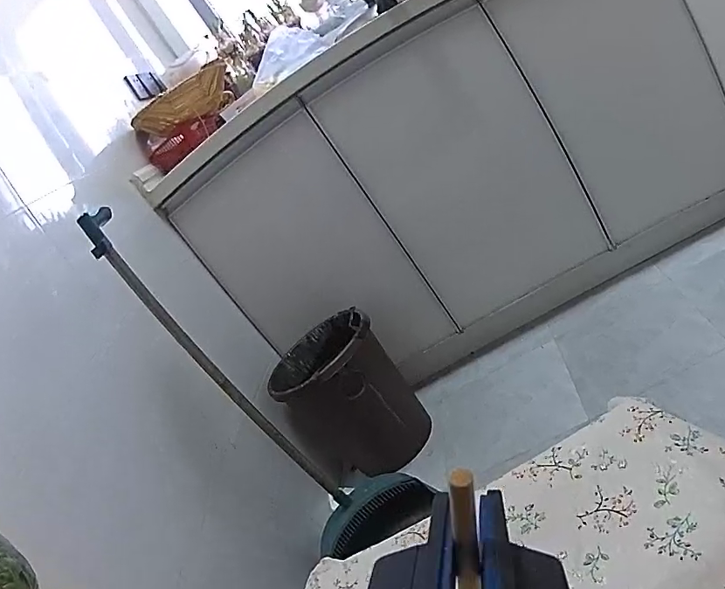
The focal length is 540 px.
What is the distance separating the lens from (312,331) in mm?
1256

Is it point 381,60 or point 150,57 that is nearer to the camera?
point 381,60

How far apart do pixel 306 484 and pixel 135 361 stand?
46.2 centimetres

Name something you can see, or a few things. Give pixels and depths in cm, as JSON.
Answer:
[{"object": "dark waste bin", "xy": [352, 386], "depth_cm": 104.5}, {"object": "green round fan", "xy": [377, 511], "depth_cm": 93.7}]

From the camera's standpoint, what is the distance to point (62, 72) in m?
1.096

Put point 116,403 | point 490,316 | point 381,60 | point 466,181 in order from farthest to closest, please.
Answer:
point 490,316 → point 466,181 → point 381,60 → point 116,403

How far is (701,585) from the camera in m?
0.294

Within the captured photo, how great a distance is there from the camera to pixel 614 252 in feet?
3.763

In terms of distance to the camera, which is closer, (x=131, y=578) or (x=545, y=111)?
(x=131, y=578)

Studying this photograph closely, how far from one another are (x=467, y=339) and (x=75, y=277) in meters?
0.883

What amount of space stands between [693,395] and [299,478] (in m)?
0.806

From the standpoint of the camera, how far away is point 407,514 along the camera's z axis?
919 mm

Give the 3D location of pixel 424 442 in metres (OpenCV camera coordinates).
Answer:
(0.133, 0.326, 1.153)

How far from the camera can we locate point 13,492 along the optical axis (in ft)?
1.781

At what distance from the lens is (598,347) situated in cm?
103.8

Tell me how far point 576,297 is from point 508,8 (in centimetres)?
68.9

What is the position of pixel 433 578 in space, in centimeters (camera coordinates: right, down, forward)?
(1.1, 4.9, 8.3)

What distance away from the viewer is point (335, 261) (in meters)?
1.215
